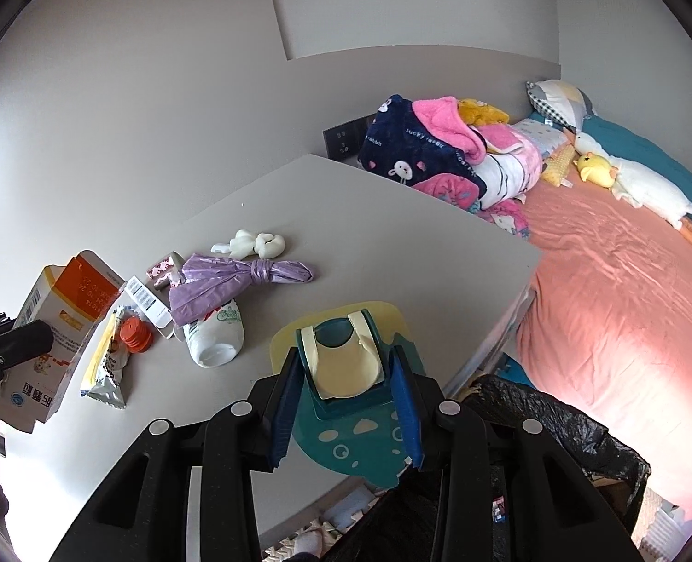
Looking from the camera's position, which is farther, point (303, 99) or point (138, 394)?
point (303, 99)

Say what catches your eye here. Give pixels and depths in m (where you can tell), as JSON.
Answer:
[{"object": "grey table", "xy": [392, 233], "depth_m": 0.342}, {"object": "black trash bag", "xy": [572, 431]}, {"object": "orange cap", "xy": [136, 337], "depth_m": 0.260}, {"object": "white bottle", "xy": [215, 339], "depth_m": 0.229}, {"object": "knotted purple bag", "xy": [236, 279], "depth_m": 0.279}, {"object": "yellow wrapper", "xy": [102, 367]}]

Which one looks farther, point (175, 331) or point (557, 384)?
point (557, 384)

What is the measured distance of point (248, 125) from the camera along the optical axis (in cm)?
45.4

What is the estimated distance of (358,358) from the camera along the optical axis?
10.7 cm

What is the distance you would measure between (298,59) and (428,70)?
1.442ft

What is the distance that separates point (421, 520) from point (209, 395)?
248 mm

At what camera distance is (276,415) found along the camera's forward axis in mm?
77

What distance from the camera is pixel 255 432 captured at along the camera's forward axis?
7.0cm

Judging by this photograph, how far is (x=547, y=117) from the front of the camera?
1123mm

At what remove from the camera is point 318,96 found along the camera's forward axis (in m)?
0.507

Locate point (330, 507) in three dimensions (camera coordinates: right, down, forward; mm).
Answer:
(-13, 199, 190)

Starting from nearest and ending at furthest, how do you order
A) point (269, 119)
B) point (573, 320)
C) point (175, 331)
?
point (175, 331), point (269, 119), point (573, 320)

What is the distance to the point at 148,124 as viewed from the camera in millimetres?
329

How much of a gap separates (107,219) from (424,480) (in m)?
0.606

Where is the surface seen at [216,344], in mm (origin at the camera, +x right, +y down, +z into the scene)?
(-116, 57, 230)

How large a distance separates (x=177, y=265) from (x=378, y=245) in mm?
264

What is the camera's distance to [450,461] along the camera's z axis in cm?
5.7
